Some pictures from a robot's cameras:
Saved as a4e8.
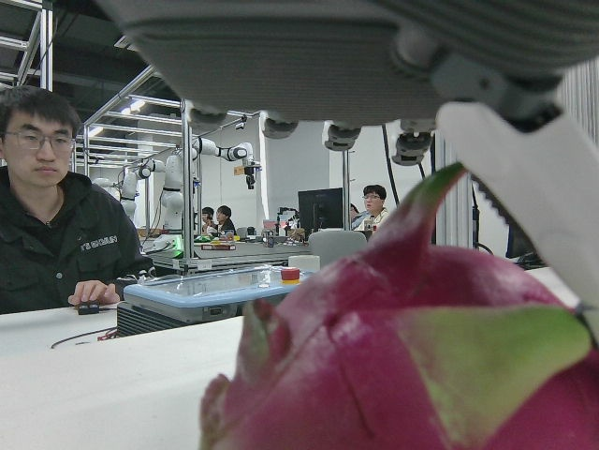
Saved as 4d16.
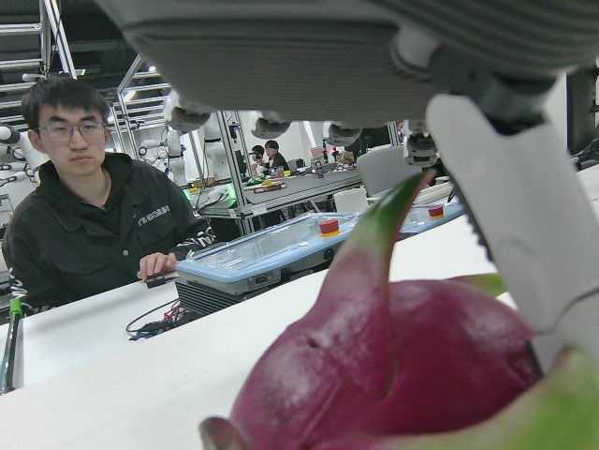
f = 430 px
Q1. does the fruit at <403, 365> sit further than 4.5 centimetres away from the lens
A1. yes

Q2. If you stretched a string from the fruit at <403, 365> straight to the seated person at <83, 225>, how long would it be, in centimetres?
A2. 120.9 centimetres

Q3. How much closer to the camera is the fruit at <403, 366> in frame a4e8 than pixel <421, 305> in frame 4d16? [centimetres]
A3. 2.3 centimetres

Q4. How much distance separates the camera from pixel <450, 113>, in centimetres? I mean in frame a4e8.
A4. 8.4 centimetres

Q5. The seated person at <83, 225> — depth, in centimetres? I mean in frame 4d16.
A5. 114.4 centimetres

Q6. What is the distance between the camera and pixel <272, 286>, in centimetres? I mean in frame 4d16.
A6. 57.6 centimetres

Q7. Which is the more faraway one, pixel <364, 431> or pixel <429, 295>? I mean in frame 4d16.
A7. pixel <429, 295>

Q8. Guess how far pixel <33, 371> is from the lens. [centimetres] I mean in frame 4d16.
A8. 63.7 centimetres

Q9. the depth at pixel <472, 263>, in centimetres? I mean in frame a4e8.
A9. 10.6 centimetres

